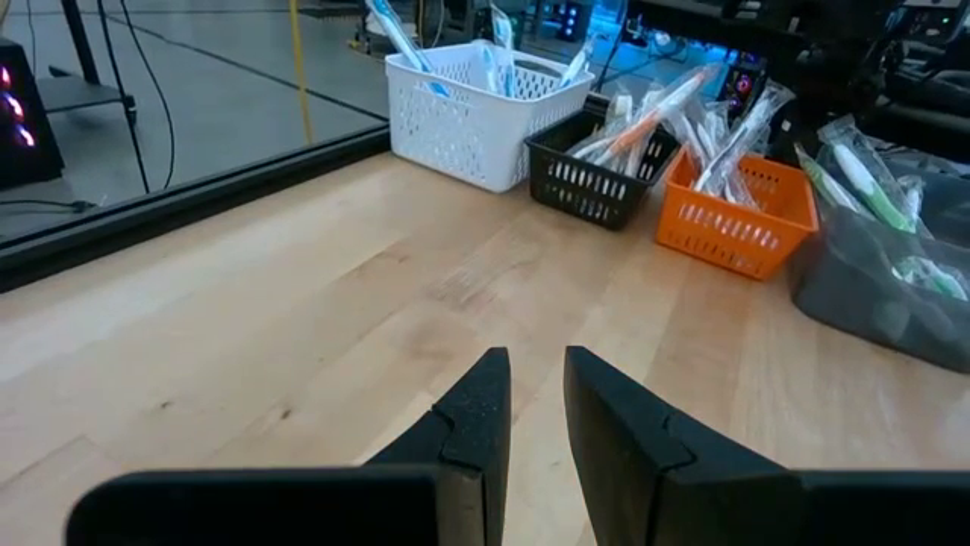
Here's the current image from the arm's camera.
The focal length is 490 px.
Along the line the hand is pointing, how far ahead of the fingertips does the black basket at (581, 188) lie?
About 30.7cm.
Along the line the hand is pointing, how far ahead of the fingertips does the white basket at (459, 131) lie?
About 33.6cm.
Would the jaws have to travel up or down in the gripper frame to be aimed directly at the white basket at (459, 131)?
Up.
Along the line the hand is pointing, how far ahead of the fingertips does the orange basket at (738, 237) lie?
About 26.0cm.
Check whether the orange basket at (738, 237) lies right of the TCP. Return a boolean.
True
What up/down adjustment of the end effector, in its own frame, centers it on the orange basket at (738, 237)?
Down 4.1cm.
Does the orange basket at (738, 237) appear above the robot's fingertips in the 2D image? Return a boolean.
True.
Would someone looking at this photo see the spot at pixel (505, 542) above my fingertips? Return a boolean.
False.
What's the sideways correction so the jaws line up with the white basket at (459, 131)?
Left 3.6cm.
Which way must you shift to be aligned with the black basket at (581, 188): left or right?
Right.
